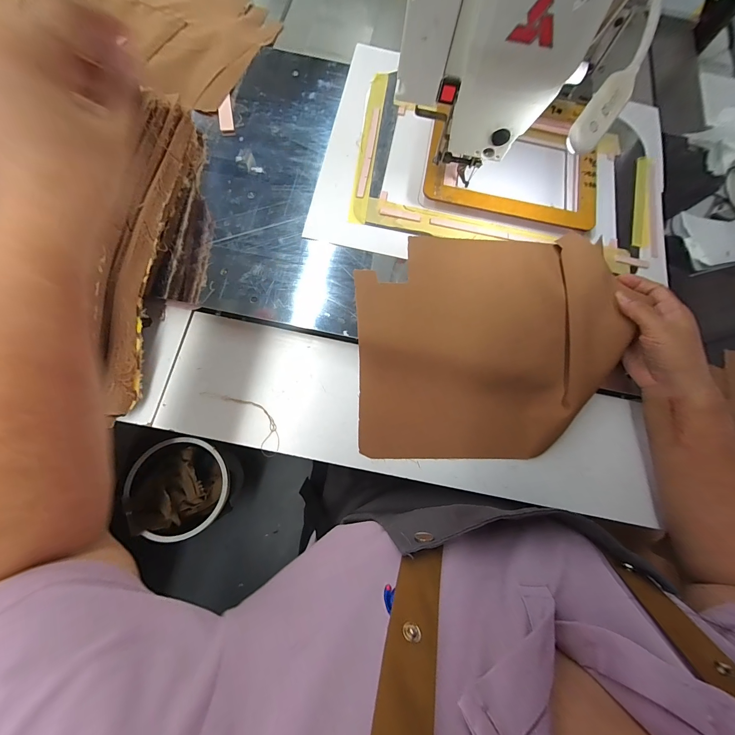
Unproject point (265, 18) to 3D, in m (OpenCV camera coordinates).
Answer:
(-0.171, -0.582, 0.522)

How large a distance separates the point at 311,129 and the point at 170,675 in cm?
58.8

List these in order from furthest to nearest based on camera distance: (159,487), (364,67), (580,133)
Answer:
(159,487) > (364,67) > (580,133)

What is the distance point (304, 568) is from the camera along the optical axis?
0.245 metres

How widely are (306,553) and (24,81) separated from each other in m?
0.331

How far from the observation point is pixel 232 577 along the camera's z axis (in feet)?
3.437

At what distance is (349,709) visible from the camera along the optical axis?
14.5 cm

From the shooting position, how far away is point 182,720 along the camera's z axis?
13.6cm

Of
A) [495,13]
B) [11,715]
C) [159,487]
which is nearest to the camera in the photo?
[11,715]

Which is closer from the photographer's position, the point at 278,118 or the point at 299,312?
the point at 299,312

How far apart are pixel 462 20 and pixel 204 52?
1.481 feet

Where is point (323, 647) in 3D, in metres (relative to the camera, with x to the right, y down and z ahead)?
(-0.024, 0.152, 0.170)

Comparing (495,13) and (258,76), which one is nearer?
(495,13)

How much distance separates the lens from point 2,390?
0.542 ft

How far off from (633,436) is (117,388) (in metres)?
0.618

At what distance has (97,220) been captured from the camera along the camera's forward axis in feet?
0.600

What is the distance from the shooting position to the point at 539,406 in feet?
1.254

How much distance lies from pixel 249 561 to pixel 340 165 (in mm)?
1194

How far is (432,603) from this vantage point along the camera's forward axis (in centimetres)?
20.1

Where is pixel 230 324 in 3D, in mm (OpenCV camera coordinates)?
(-176, -55, 403)

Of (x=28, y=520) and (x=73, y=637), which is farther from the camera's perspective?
(x=28, y=520)

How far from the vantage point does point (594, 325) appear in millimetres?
366

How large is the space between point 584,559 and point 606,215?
0.485 meters
